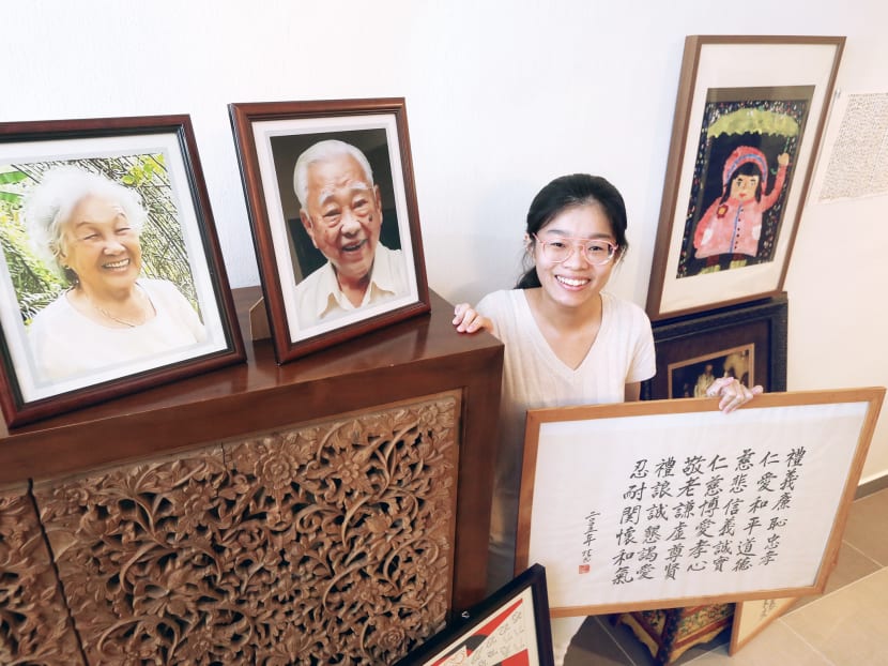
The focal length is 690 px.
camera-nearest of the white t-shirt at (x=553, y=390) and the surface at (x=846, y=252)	The white t-shirt at (x=553, y=390).
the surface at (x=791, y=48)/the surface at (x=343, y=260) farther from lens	The surface at (x=791, y=48).
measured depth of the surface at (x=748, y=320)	1.56m.
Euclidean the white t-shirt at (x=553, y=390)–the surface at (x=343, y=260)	0.46m.
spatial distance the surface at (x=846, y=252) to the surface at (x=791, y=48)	0.58m.
